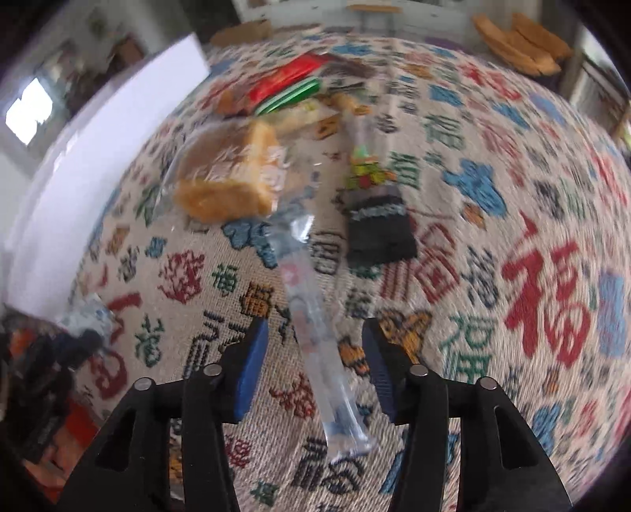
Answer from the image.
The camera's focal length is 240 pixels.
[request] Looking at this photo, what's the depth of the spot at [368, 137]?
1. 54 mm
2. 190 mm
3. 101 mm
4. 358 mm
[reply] 2
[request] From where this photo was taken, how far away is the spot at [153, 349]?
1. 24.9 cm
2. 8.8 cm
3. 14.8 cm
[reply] 3
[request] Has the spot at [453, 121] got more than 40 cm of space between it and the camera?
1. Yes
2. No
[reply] 2
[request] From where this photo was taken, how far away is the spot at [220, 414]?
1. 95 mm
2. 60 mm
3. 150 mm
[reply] 2
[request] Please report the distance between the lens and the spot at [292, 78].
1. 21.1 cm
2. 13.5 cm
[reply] 1
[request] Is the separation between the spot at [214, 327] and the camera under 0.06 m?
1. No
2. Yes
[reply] 1
